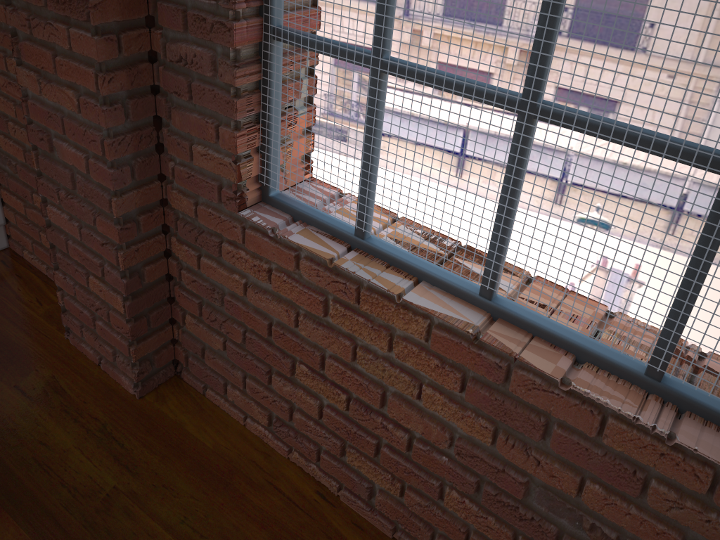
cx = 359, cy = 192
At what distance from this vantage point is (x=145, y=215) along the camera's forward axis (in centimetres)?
159

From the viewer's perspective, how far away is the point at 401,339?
1.26m

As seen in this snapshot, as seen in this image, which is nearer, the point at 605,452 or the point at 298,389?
the point at 605,452

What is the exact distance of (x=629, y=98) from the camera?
4.22 meters

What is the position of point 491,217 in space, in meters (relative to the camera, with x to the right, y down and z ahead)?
(1.07, 0.21, 5.06)

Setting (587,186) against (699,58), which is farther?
(587,186)

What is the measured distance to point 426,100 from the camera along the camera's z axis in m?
4.92

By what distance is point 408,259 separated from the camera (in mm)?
1286

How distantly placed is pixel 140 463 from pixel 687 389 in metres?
1.33

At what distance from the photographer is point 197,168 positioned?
150cm

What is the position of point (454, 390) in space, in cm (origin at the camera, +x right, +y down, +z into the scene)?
(18, 39, 120)

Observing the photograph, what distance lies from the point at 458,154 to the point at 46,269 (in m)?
3.38

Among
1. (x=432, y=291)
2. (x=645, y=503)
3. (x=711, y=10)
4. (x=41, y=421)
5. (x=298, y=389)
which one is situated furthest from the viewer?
(x=711, y=10)

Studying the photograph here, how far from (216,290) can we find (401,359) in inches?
23.0

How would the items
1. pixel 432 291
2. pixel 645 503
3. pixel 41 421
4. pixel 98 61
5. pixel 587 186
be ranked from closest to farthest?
pixel 645 503, pixel 432 291, pixel 98 61, pixel 41 421, pixel 587 186

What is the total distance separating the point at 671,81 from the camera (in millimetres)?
4056

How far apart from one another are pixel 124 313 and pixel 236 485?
0.54 meters

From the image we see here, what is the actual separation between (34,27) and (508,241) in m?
1.18

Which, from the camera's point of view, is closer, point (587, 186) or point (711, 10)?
point (711, 10)

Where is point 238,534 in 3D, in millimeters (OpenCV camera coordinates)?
(-292, 817, 1478)

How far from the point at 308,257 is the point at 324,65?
406cm

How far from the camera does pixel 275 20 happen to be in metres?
1.29

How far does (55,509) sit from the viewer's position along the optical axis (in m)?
1.49
